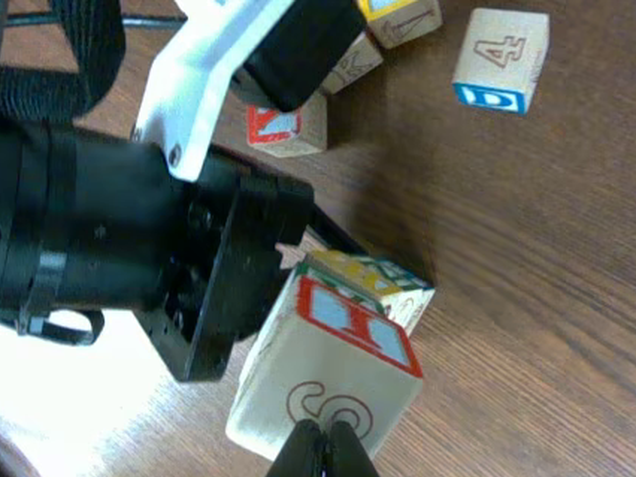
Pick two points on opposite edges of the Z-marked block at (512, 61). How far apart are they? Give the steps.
True span ~ 3.1 cm
Opposite edges: (463, 49), (540, 68)
Span in pixels = sqrt((540 - 463)**2 + (68 - 49)**2) = 79 px
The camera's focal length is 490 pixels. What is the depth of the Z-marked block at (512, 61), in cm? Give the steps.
Depth = focal length * true span / span in pixels = 490 * 3.1 / 79 = 19.2 cm
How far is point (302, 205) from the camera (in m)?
0.146
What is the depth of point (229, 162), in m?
0.142
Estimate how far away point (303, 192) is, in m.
0.146
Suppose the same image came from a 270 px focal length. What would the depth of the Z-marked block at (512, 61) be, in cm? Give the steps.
Depth = focal length * true span / span in pixels = 270 * 3.1 / 79 = 10.6 cm
